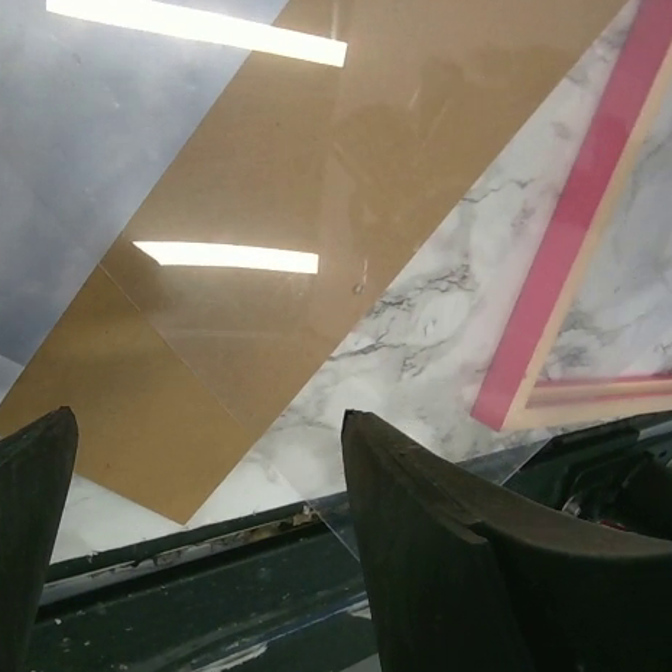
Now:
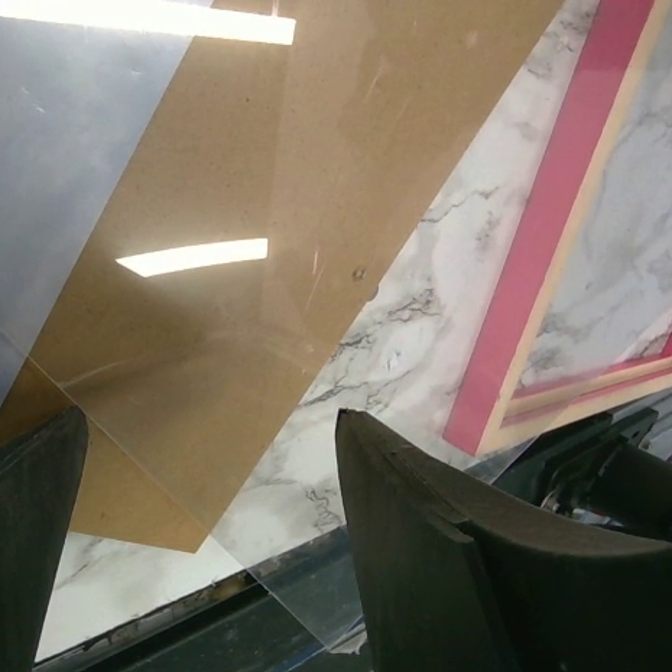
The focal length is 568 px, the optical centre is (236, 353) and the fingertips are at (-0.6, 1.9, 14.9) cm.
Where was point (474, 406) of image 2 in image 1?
[500, 389]
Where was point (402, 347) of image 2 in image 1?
[438, 316]
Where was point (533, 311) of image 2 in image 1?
[556, 307]
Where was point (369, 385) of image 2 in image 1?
[407, 346]
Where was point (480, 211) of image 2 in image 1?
[516, 199]
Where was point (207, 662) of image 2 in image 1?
[240, 596]
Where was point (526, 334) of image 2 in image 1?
[549, 328]
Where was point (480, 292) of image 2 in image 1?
[512, 277]
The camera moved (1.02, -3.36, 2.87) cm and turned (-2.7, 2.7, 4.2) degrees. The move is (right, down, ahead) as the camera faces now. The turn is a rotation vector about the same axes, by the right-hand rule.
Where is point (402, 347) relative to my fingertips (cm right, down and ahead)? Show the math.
Same point in image 1: (438, 316)
Lens distortion: small
Corrected for the turn = (438, 316) rotated by (2.7, -2.7, -4.2) degrees = (405, 276)
Disparity in y = 276 - 347 = -71 px
Pixels from centre = 276 - 353 = -77 px
Depth = (focal length * move down - pixels from centre * move ahead) / disparity = (568 * (-3.36) - (-77) * 2.87) / (-71) = (-1908.48 - (-220.99)) / (-71) = -1687.49 / (-71) = 23.8 cm
Right of the camera = (x - centre x) * depth / focal length = (402 - 236) * 23.8 / 568 = 7.0 cm
Down from the camera = (y - centre y) * depth / focal length = (347 - 353) * 23.8 / 568 = -0.3 cm
From the fingertips = (right, down, depth) - fingertips = (7.0, -0.3, 23.8) - (-0.6, 1.9, 14.9) = (7.6, -2.2, 8.9) cm
If I closed now, would that point be between the fingertips? no
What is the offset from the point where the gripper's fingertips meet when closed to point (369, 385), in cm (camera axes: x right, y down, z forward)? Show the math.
Same point in image 1: (407, 346)
Lens distortion: small
Corrected for the turn = (407, 346) rotated by (2.7, -2.7, -4.2) degrees = (377, 308)
Disparity in y = 308 - 385 = -77 px
Pixels from centre = 308 - 353 = -45 px
Depth = (focal length * move down - pixels from centre * move ahead) / disparity = (568 * (-3.36) - (-45) * 2.87) / (-77) = (-1908.48 - (-129.15)) / (-77) = -1779.33 / (-77) = 23.1 cm
Right of the camera = (x - centre x) * depth / focal length = (369 - 236) * 23.1 / 568 = 5.4 cm
Down from the camera = (y - centre y) * depth / focal length = (385 - 353) * 23.1 / 568 = 1.3 cm
From the fingertips = (right, down, depth) - fingertips = (5.4, 1.3, 23.1) - (-0.6, 1.9, 14.9) = (6.0, -0.6, 8.2) cm
If I closed now, would that point be between the fingertips? no
